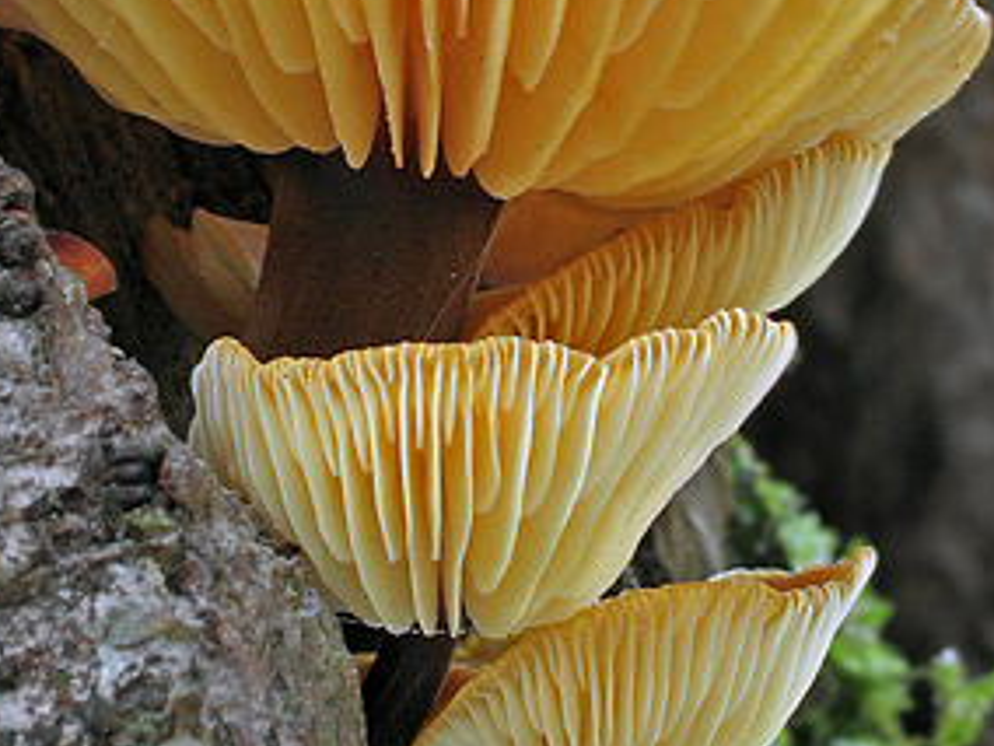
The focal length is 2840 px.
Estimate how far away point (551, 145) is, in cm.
15.4
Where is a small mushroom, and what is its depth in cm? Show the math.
Location: (481, 460)
Endpoints: (236, 488), (782, 369)
Apparent size = √((782 − 236)² + (488 − 369)²) = 559 px
Real size ≈ 2.9 cm
Depth = focal length × real size ÷ apparent size = 2840 × 2.9 ÷ 559 = 14.7 cm
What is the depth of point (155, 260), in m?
0.172
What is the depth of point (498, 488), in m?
0.145
